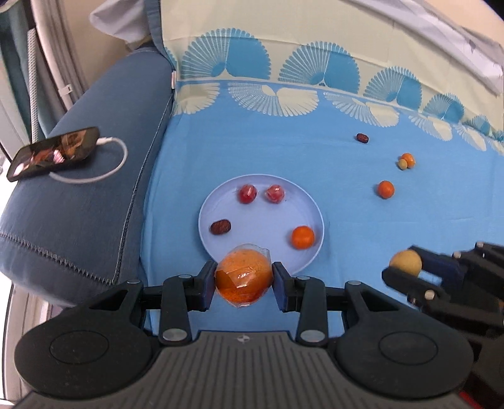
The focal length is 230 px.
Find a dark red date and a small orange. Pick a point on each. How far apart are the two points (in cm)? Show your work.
Dark red date: pixel (220, 226), depth ≈ 36.4 cm
Small orange: pixel (302, 237), depth ≈ 35.1 cm
Gap in the image plane ≈ 12.7 cm
Depth gap = 36.4 - 35.1 = 1.3 cm
Straight-line distance = √(gap in the image plane² + depth gap²) = √(12.7² + 1.3²) = 12.8 cm
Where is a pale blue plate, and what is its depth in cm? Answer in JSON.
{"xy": [261, 201], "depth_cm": 41.4}
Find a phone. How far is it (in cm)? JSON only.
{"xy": [52, 154], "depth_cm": 24.1}
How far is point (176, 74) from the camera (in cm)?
58.0
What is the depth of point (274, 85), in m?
0.647
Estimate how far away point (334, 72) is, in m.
0.611
